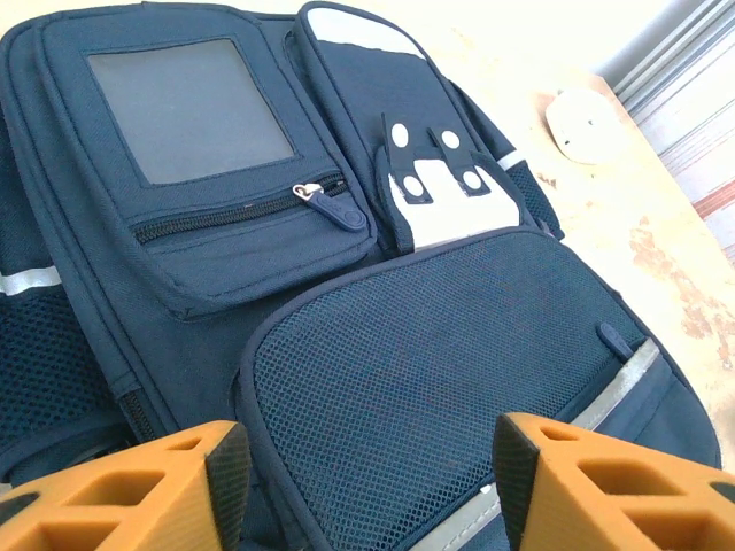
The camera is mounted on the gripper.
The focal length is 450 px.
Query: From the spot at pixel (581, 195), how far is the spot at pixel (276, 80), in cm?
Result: 41.5 cm
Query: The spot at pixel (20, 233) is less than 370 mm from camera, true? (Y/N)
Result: Y
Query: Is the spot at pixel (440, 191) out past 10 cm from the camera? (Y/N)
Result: Y
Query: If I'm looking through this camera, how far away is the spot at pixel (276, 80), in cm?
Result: 25.2 cm
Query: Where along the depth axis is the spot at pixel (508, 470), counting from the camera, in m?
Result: 0.086 m
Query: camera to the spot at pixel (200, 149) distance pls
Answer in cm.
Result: 21.1 cm
